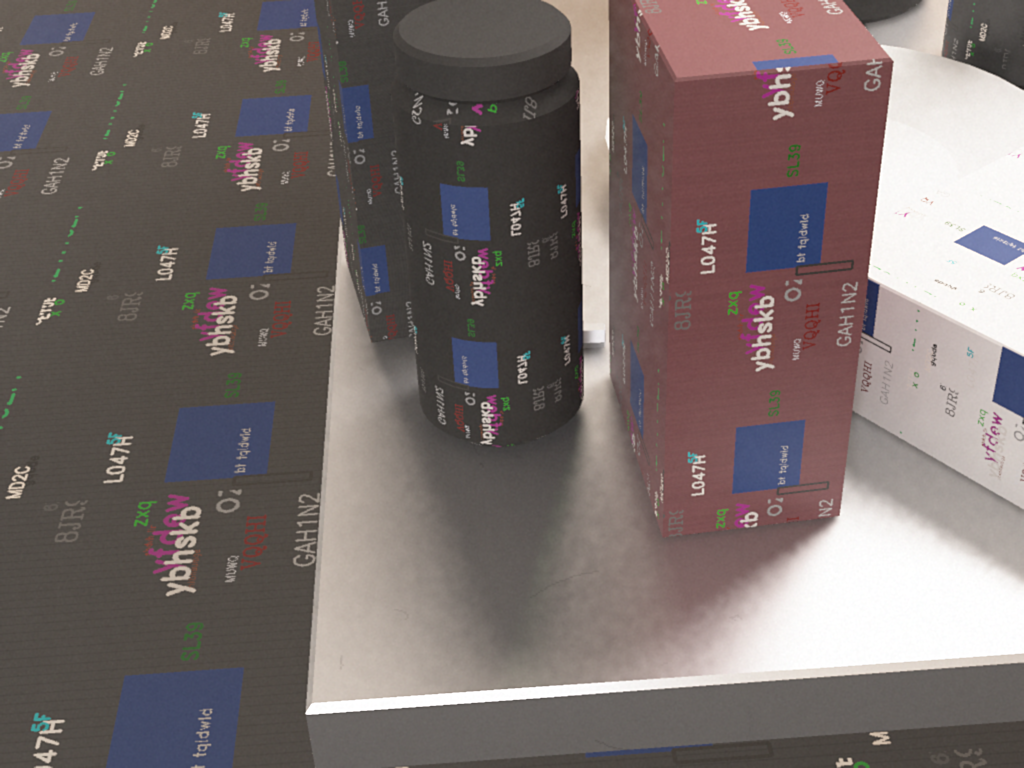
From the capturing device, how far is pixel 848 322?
1.457 feet

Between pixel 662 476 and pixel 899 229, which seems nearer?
pixel 662 476

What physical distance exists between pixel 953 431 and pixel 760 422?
81 mm

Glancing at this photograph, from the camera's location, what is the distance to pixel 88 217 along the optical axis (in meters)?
1.941

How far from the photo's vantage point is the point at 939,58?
28.68 inches

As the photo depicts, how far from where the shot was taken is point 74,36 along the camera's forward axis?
2.440 metres

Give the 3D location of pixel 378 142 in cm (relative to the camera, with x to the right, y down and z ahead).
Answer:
(-4.8, -8.7, 53.6)

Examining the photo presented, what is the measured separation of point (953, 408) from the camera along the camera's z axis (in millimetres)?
496

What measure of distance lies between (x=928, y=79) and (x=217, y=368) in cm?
107.6

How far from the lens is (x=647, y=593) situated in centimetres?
46.5

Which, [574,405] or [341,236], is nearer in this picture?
[574,405]

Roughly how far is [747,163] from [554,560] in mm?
147

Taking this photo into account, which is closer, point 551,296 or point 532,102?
point 532,102

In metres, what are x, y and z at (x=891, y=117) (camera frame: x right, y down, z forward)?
(0.183, -0.129, 0.716)

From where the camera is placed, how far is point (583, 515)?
0.497 m

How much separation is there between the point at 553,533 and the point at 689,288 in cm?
10.5

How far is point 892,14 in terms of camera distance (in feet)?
2.688

